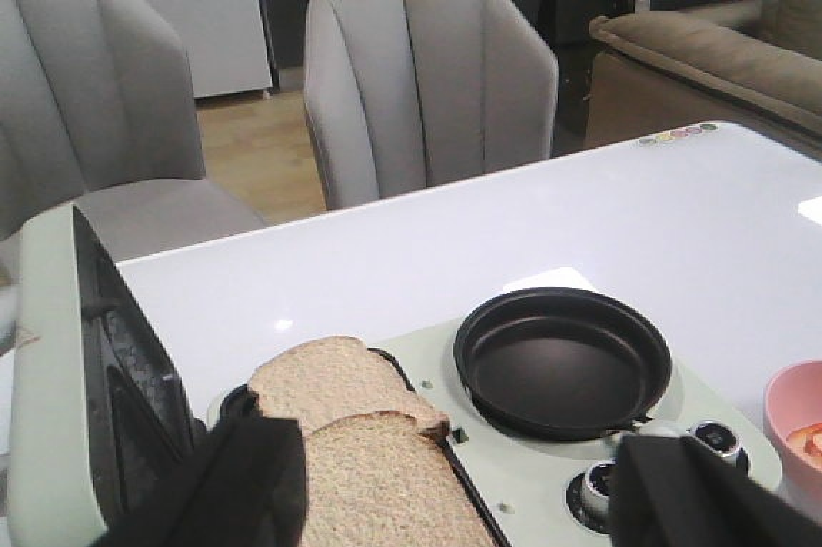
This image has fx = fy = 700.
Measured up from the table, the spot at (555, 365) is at fifty-six millimetres.
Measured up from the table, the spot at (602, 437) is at sixty-two millimetres.
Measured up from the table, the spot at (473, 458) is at fifty-nine millimetres.
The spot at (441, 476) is eighty-one millimetres above the table.
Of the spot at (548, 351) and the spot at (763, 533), the spot at (763, 533) is higher.
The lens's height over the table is four hundred thirty-one millimetres.
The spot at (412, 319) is zero millimetres above the table.
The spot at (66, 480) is two hundred thirty-nine millimetres above the table.
